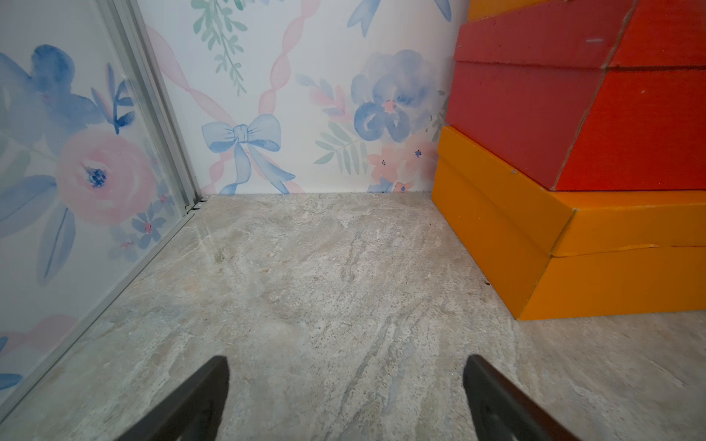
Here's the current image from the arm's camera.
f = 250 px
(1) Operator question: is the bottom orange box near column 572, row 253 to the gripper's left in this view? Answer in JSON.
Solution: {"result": false}
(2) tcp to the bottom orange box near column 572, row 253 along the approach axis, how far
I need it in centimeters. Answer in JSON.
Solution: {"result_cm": 10.1}
